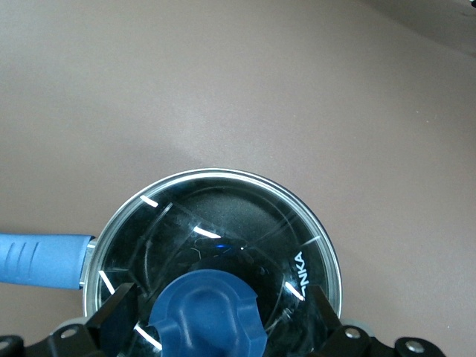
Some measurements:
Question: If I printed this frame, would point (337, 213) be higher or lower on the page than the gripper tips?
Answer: In the frame, point (337, 213) appears higher than the gripper tips.

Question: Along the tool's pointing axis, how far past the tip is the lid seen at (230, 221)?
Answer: It's 6.9 centimetres.

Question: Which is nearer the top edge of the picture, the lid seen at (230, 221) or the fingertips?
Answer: The lid seen at (230, 221) is closer to the top edge than the fingertips.

